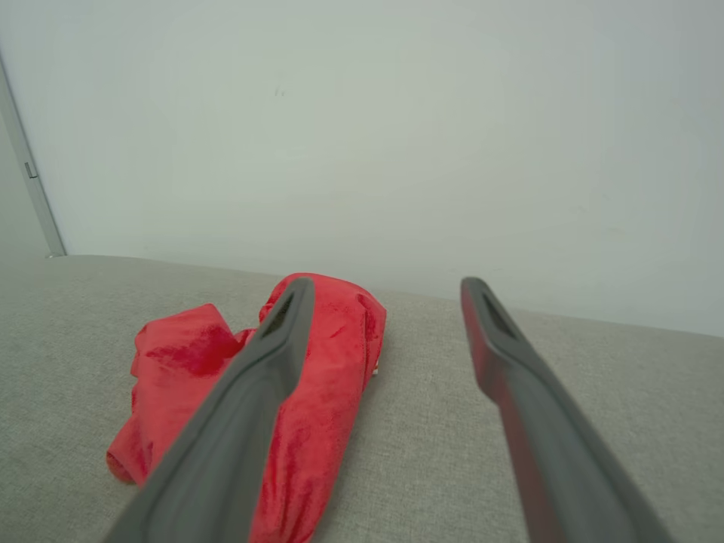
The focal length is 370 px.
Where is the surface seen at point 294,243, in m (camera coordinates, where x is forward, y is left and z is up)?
(0.711, 0.128, 0.055)

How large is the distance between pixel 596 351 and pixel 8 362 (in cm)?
56.8

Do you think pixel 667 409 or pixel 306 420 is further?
pixel 667 409

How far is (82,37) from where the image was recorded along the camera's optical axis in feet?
2.230

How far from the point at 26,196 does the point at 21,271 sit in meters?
0.408

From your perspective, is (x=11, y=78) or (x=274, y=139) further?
(x=11, y=78)

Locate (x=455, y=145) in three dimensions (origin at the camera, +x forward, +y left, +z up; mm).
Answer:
(555, -145, 195)

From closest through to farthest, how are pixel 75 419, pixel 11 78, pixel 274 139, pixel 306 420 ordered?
pixel 306 420 < pixel 75 419 < pixel 274 139 < pixel 11 78

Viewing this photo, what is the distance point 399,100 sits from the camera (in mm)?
556

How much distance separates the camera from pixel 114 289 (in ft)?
1.592

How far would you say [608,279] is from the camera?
56.0 centimetres

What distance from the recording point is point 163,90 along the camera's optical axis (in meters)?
0.673

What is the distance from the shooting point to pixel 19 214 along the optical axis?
0.841 meters

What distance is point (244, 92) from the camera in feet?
2.058

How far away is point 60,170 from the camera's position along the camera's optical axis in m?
0.830

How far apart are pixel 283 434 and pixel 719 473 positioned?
29.7 centimetres

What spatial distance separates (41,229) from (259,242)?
0.585 metres

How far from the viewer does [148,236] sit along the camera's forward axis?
822 millimetres

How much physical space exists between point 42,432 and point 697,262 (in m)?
0.786

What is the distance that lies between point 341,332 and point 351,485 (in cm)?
11.3

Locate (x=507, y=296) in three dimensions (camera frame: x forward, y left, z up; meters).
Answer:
(0.619, -0.251, -0.043)

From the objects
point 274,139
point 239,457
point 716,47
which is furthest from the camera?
point 274,139
